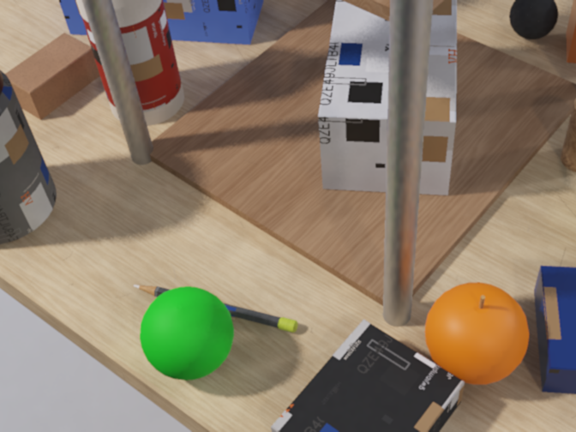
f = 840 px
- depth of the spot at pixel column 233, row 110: 0.670 m
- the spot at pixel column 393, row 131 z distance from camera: 0.408 m
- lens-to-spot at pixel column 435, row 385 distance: 0.482 m
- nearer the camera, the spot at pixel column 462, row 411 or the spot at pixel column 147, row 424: the spot at pixel column 462, row 411
